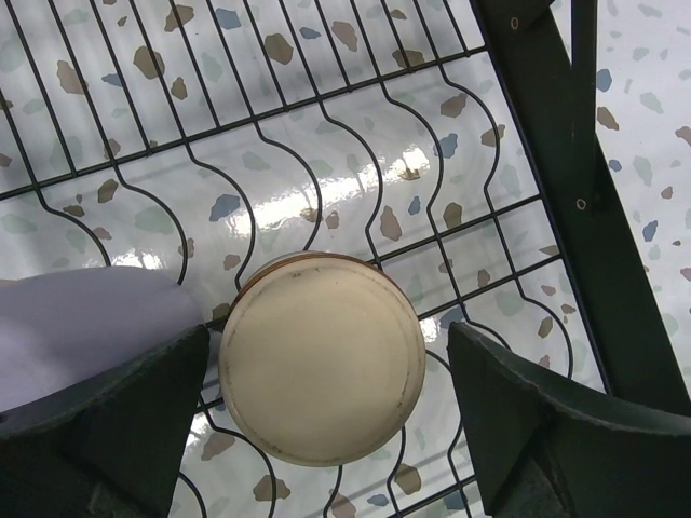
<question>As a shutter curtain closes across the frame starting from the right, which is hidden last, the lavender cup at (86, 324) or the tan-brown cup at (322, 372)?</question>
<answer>the lavender cup</answer>
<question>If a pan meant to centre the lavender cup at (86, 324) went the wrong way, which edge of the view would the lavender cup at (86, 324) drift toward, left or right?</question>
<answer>left</answer>
